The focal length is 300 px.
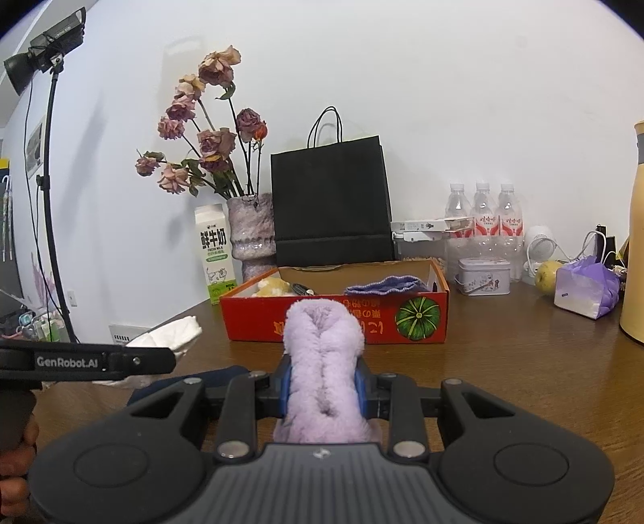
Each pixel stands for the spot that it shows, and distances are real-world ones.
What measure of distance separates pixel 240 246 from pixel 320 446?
651mm

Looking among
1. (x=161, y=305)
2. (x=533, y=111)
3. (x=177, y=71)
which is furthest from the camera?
(x=161, y=305)

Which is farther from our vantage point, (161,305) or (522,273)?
(161,305)

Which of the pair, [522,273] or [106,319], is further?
[106,319]

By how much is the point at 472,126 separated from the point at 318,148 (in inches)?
14.49

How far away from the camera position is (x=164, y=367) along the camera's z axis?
165 millimetres

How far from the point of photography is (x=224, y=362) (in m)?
0.383

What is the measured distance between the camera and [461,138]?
575mm

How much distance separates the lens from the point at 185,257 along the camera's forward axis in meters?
0.881

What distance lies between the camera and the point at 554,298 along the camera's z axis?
40.9cm

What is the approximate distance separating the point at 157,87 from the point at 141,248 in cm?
59.1

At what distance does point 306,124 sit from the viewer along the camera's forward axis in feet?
2.203

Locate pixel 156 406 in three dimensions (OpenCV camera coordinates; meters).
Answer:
(-0.048, 0.033, 0.071)

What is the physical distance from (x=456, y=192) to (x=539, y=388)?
0.483 meters

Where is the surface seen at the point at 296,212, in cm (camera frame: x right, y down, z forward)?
(-5.7, -16.8, 62.8)

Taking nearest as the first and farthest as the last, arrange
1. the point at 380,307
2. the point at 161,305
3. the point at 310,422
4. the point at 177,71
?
1. the point at 310,422
2. the point at 380,307
3. the point at 177,71
4. the point at 161,305

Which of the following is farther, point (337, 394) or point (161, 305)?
point (161, 305)

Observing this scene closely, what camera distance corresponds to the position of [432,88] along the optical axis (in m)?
0.557

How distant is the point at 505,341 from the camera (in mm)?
338

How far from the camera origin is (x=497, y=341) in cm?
34.3

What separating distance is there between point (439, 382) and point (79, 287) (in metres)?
1.606

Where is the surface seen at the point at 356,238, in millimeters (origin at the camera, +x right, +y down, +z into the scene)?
(67, -105, 598)

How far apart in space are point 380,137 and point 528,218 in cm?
40.3
